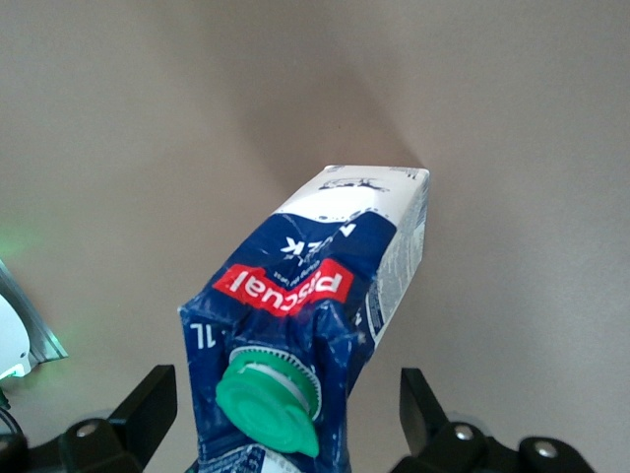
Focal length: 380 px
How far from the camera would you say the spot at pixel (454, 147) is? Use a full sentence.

The range from the camera to the spot at pixel (454, 147) is 243mm.

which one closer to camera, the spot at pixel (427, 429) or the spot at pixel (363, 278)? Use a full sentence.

Of the spot at pixel (427, 429) and the spot at pixel (363, 278), nearest the camera position is the spot at pixel (427, 429).

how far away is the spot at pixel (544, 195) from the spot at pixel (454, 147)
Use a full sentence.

Going straight from the spot at pixel (454, 147) to the spot at pixel (544, 195) covers 64mm.

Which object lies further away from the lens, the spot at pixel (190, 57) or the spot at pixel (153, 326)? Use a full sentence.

Between the spot at pixel (190, 57) and the spot at pixel (153, 326), the one lying at greater depth is the spot at pixel (153, 326).

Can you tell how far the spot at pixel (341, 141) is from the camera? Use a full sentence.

The spot at pixel (341, 141) is at a depth of 265mm.

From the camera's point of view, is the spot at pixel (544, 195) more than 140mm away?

Yes

